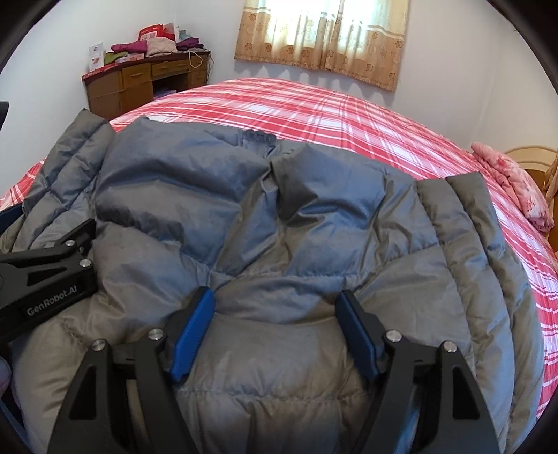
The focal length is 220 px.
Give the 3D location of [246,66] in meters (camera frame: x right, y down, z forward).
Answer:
(-0.253, -1.652, 1.564)

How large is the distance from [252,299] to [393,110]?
6.822 ft

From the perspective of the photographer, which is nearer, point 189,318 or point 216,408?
point 216,408

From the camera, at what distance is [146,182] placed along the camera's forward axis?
0.110 metres

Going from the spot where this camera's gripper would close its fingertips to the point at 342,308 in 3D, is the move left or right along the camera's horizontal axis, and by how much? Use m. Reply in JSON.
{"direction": "right", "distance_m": 0.031}

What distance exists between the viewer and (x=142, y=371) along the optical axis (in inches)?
1.86

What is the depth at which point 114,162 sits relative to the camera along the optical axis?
0.107 m

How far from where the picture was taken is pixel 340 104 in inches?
23.10

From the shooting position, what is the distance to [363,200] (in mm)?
119

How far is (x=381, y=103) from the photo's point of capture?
4.714 ft

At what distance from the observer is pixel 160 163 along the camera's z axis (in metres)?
0.108

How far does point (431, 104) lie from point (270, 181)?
2.103 meters

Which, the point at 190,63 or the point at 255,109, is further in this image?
the point at 190,63

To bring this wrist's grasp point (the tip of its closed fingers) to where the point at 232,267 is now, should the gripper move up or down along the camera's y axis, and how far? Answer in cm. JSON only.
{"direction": "up", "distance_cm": 2.1}

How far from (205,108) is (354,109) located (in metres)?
0.467

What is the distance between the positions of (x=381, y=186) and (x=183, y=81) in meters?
2.133

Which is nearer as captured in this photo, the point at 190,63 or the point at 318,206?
the point at 318,206

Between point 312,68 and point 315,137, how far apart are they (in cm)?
168.3

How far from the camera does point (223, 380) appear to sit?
0.064 m

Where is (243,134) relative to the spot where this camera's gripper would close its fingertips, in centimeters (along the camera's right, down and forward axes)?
(-2.4, -11.9, 2.6)

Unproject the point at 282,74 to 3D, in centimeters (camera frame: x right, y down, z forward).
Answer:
(9.3, -150.8, 155.3)

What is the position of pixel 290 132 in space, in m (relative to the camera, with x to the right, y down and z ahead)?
(0.030, -0.170, 0.315)

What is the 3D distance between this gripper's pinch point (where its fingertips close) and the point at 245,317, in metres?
0.036

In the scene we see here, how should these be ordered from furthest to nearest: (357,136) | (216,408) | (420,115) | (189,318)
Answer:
(420,115)
(357,136)
(189,318)
(216,408)

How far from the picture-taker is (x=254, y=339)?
0.274 ft

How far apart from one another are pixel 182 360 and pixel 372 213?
0.126 meters

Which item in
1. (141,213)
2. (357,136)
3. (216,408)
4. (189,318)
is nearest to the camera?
(216,408)
